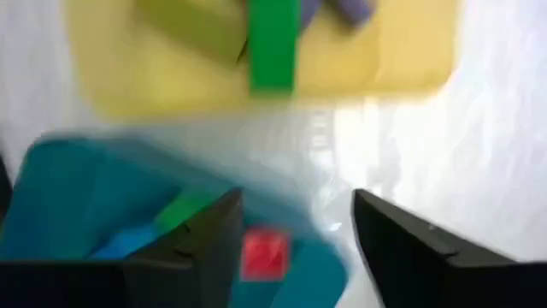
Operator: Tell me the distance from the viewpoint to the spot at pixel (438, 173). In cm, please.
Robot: About 22.2 cm.
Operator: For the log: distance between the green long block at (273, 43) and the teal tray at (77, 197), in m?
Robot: 0.173 m
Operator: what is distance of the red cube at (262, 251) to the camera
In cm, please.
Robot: About 18.7 cm from the camera.
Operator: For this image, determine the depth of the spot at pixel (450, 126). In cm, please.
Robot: Approximately 21.3 cm.
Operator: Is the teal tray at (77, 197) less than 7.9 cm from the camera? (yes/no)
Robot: No
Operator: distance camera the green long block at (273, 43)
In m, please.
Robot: 0.173 m, roughly.
